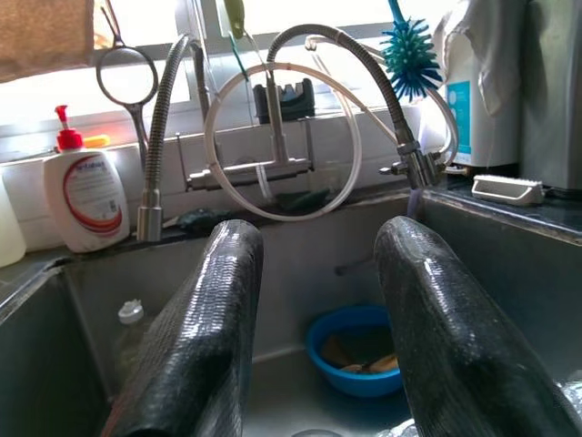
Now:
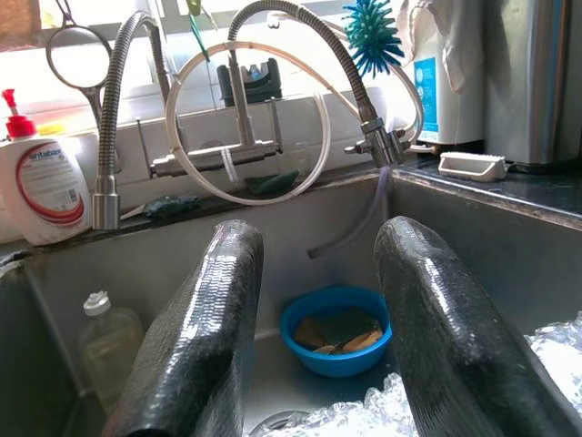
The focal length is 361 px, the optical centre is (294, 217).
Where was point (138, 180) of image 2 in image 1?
[174, 193]
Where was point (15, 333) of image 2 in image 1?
[54, 337]
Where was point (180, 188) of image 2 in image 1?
[214, 202]
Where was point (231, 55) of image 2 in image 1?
[270, 75]
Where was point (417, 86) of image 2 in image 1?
[451, 108]
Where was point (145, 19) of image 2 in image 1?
[192, 42]
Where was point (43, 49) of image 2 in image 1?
[93, 68]
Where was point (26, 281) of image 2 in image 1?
[66, 287]
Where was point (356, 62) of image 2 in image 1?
[393, 85]
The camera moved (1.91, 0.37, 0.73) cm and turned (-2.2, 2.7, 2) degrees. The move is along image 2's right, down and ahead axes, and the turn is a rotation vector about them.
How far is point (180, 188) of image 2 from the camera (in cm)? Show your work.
Same point in image 1: (214, 202)
Lens distortion: small
Corrected for the turn = (214, 202) rotated by (2.2, -2.7, -2) degrees = (195, 191)
Shift in x = 195 - 180 = 15 px
Pixels from centre = 195 - 294 = -99 px
Depth = (focal length * move right - pixels from centre * move ahead) / shift = (361 * 1.91 - (-99) * 0.73) / 15 = (689.51 - (-72.27)) / 15 = 761.78 / 15 = 50.8 cm
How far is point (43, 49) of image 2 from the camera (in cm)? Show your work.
Same point in image 1: (93, 68)
Lens distortion: small
Corrected for the turn = (93, 68) rotated by (2.2, -2.7, -2) degrees = (61, 55)
Shift in x = 61 - 43 = 18 px
Pixels from centre = 61 - 294 = -233 px
Depth = (focal length * move right - pixels from centre * move ahead) / shift = (361 * 1.91 - (-233) * 0.73) / 18 = (689.51 - (-170.09)) / 18 = 859.6 / 18 = 47.8 cm
